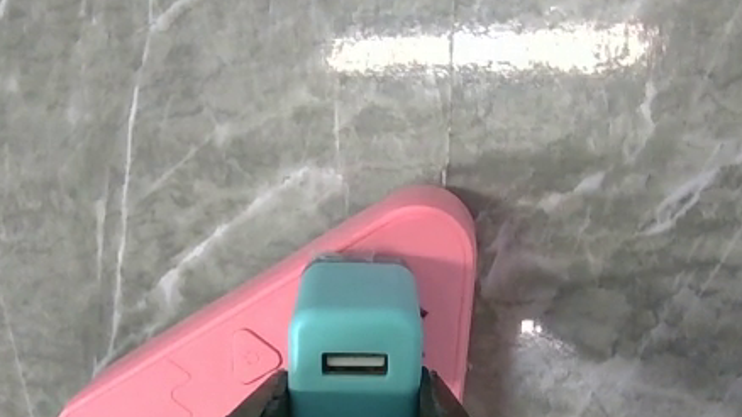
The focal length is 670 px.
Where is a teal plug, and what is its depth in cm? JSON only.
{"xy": [356, 326], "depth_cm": 12.5}
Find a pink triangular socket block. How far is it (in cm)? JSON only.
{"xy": [190, 360], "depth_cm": 18.0}
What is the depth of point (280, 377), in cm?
13.5
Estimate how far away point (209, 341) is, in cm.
17.7
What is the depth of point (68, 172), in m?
0.27
